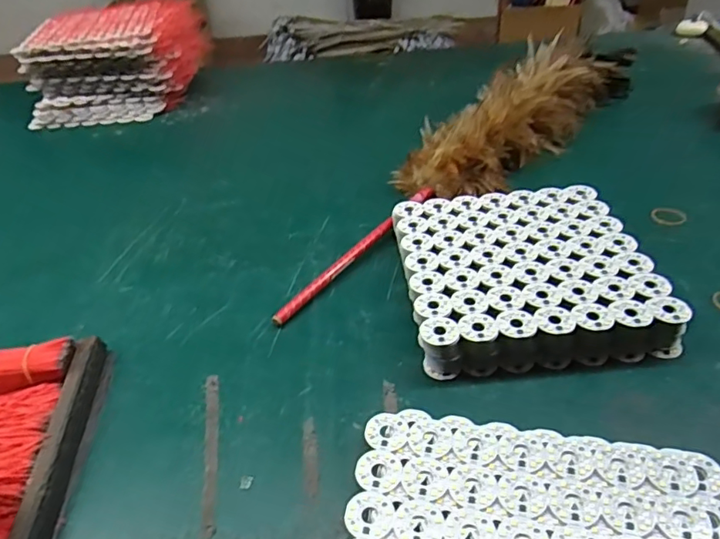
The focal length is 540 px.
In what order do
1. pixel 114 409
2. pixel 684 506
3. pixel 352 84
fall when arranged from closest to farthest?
pixel 684 506 < pixel 114 409 < pixel 352 84

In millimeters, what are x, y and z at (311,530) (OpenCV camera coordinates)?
(-32, 170, 350)

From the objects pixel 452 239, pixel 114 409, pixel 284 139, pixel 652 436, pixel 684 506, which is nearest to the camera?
pixel 684 506

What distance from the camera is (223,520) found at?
0.36 meters

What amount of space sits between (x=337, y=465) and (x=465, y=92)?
2.407ft

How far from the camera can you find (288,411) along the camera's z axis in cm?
42.7

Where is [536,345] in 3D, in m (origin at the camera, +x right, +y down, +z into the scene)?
(0.143, 0.061, 0.437)

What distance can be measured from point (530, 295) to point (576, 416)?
105mm

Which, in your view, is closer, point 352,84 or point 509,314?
point 509,314

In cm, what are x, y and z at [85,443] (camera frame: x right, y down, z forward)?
(-21.1, 13.4, 41.5)

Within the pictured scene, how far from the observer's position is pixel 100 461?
402 millimetres

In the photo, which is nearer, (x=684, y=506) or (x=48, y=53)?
(x=684, y=506)

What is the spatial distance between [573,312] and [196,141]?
630 mm

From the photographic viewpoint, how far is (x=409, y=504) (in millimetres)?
341

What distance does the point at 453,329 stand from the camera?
432 millimetres

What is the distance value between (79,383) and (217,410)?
0.12 meters

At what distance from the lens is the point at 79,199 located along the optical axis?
0.74 metres

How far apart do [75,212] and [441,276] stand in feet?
1.67

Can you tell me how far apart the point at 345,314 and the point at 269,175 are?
306 mm

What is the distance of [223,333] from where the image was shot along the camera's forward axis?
0.50m

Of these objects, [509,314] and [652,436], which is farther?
[509,314]

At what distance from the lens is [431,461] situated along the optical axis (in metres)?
0.36

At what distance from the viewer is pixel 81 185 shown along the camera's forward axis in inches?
30.32
